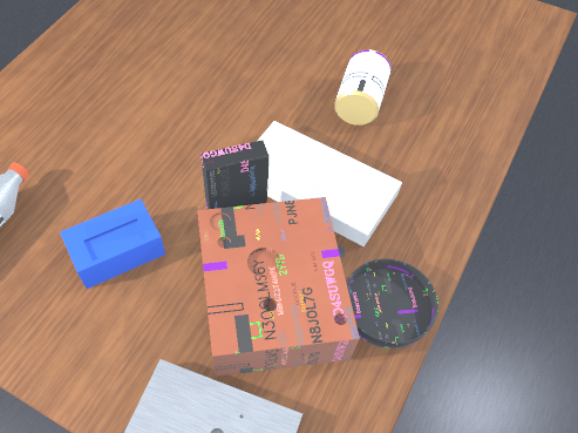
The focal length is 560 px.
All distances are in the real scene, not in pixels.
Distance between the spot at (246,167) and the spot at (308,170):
169 mm
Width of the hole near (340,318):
17 mm
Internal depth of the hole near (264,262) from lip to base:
7 mm
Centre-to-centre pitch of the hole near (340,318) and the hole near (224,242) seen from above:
186 mm
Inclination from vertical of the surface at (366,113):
0°
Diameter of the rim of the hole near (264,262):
45 mm
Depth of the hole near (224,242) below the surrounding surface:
6 mm
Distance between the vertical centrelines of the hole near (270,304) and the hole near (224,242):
111 mm
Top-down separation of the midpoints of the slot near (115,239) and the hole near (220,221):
150 mm
